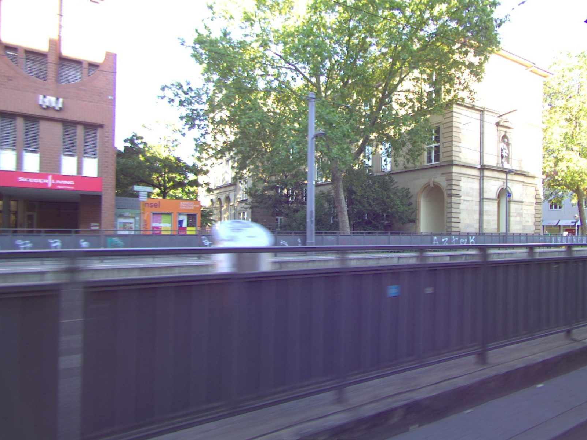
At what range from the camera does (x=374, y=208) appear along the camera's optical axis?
2787 cm

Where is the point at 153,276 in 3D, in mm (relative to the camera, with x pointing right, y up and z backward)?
(-3622, -1422, -9696)

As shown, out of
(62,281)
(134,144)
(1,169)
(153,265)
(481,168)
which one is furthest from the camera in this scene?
(481,168)

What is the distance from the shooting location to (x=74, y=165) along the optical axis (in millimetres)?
19228

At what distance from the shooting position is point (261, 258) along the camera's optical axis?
2163 mm

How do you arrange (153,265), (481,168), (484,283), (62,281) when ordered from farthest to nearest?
(481,168) > (153,265) > (62,281) > (484,283)

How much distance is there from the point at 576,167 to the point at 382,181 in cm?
2325

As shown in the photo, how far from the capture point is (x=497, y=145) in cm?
2926

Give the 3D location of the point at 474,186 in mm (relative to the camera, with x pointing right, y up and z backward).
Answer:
(14734, 2657, -28356)

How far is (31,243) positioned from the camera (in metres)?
10.5

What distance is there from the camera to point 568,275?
11.7 ft

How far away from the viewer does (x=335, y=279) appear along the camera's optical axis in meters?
9.40

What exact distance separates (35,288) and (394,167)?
28.3 meters

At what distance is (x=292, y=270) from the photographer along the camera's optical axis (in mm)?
11221

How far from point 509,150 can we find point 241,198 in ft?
89.5

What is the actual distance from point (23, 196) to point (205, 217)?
13.7 m

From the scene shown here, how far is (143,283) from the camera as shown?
875 centimetres

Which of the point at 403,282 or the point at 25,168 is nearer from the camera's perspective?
the point at 403,282

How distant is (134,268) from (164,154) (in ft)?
65.3

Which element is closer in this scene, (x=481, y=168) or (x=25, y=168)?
(x=25, y=168)

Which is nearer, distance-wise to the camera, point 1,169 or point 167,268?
point 167,268

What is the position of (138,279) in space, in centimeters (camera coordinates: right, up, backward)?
(-388, -144, -941)

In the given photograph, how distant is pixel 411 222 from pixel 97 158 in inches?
908
